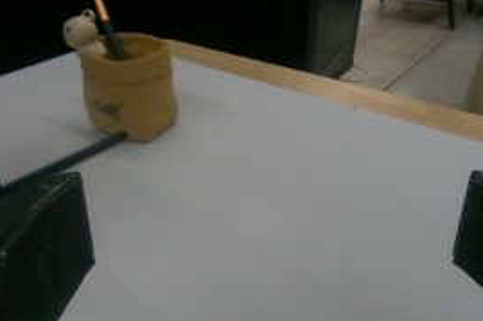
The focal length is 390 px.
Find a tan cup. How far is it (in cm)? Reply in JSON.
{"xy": [128, 92], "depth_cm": 32.7}
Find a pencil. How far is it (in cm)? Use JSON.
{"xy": [112, 40], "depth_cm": 34.6}
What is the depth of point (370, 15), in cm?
323.3
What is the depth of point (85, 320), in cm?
21.5
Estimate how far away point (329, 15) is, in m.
1.621
